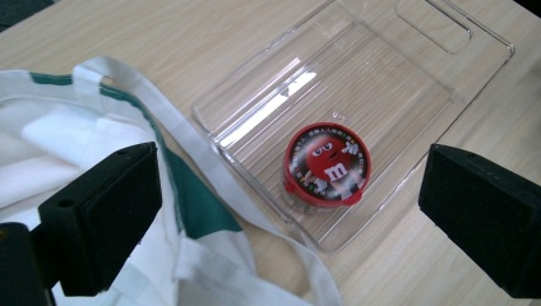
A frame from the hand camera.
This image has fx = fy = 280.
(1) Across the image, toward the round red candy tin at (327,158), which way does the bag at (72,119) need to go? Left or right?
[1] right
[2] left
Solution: [1]
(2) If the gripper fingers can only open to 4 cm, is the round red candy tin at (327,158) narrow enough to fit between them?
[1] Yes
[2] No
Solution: [2]
